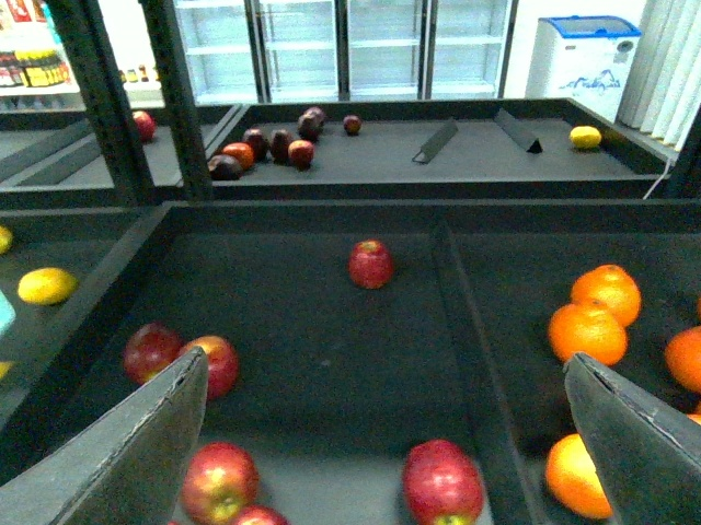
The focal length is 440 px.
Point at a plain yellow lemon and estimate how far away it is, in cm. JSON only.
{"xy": [46, 286], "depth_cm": 76.1}
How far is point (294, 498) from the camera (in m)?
0.478
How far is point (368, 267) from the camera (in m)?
0.761
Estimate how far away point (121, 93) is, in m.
0.877
